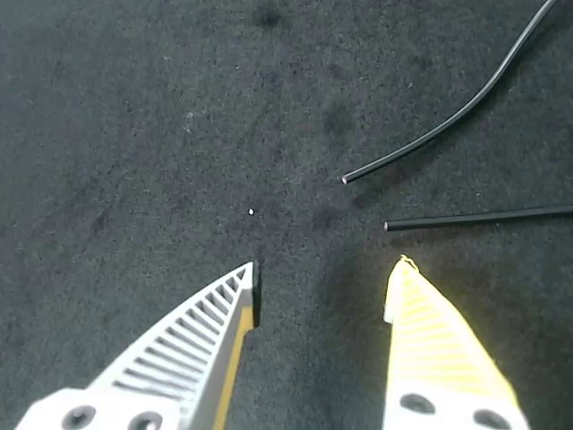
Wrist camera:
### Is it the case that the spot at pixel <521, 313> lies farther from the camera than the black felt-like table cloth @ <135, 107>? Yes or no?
no

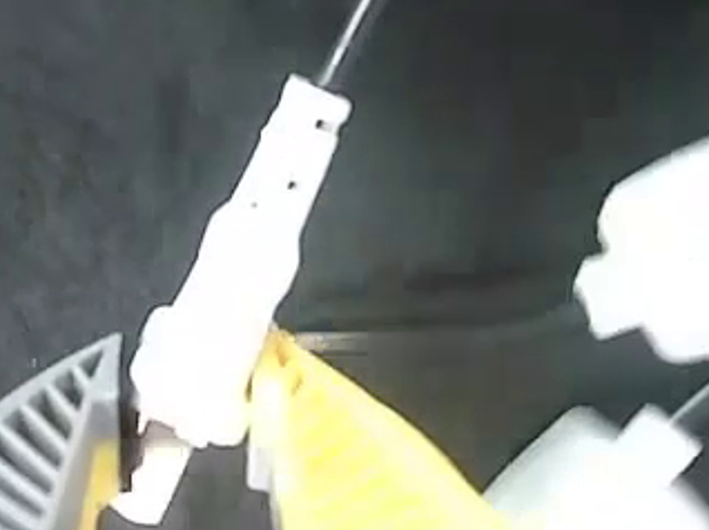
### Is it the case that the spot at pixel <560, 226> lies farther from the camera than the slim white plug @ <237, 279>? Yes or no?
yes

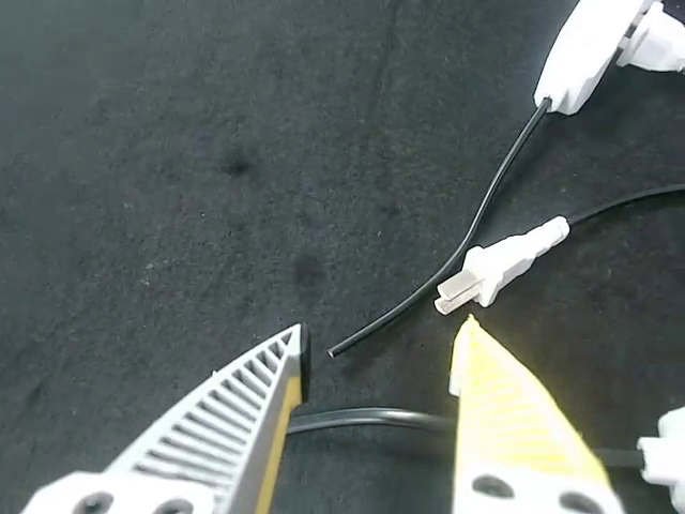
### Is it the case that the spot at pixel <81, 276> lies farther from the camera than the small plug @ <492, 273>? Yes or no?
yes

